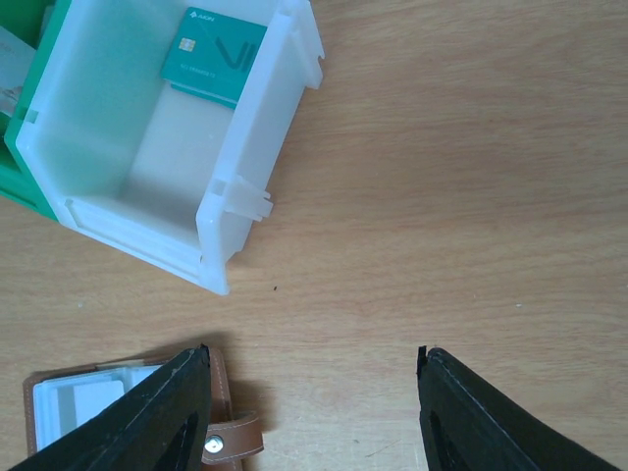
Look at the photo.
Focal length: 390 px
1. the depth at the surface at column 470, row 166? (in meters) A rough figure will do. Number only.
0.23
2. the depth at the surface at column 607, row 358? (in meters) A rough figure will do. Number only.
0.21
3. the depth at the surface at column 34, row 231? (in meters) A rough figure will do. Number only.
0.29
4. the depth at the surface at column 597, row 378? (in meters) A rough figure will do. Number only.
0.21
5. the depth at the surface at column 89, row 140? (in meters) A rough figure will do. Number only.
0.23
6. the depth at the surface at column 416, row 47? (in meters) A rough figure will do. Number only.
0.24
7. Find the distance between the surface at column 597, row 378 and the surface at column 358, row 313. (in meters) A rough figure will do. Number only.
0.13
